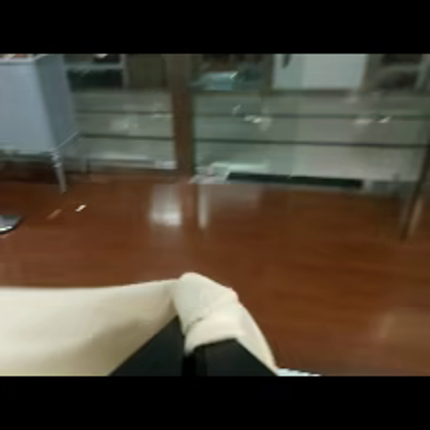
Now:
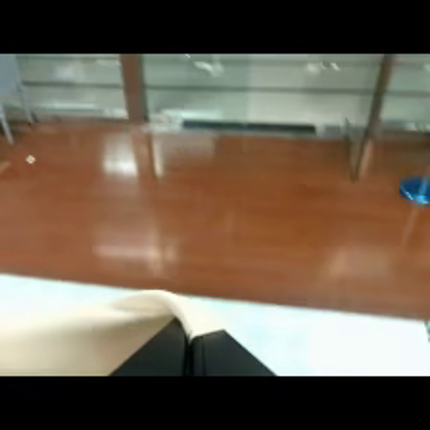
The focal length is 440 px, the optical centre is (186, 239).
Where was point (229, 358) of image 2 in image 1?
on the gripper
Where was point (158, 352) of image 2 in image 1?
on the gripper
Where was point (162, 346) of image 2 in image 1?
on the gripper
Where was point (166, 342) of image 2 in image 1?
on the gripper
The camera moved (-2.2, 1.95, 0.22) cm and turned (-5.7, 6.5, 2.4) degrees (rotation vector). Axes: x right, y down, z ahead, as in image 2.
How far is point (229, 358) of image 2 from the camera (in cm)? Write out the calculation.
In image 1: it moves with the camera, so can't triangulate
Estimated depth ≈ 14.7 cm
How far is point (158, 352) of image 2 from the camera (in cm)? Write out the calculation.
In image 1: it moves with the camera, so can't triangulate
Estimated depth ≈ 14.9 cm
